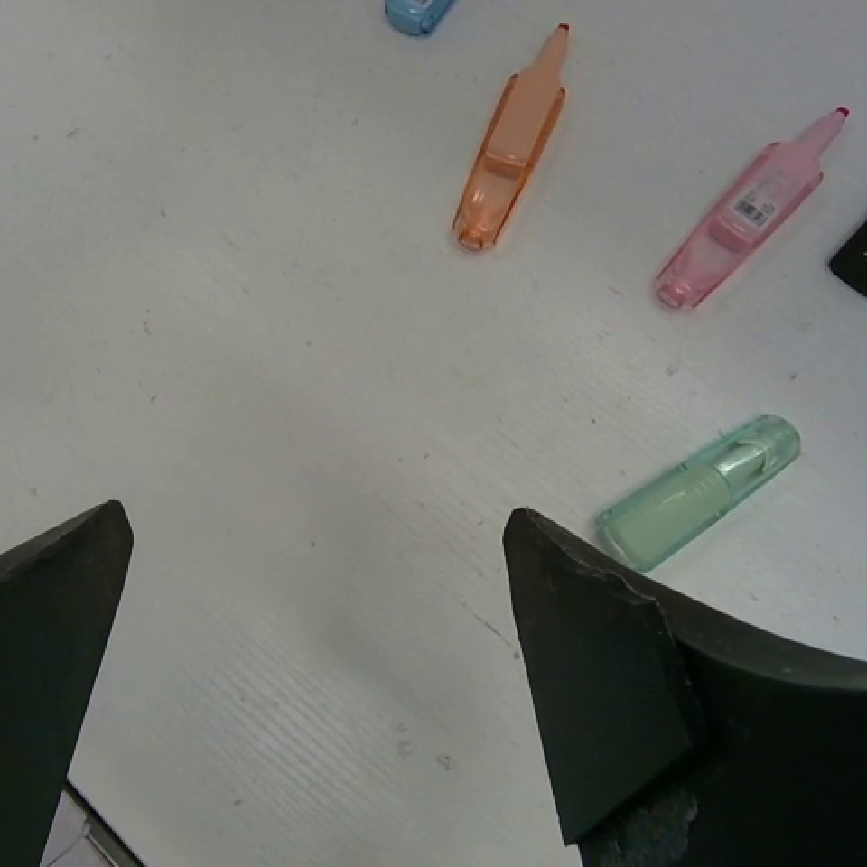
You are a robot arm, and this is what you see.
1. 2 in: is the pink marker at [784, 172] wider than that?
no
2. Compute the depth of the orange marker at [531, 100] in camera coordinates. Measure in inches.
12.1 in
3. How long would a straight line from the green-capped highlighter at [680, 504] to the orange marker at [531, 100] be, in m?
0.184 m
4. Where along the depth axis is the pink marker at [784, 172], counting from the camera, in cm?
28.8 cm
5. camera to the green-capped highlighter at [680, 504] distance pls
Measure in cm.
26.6 cm
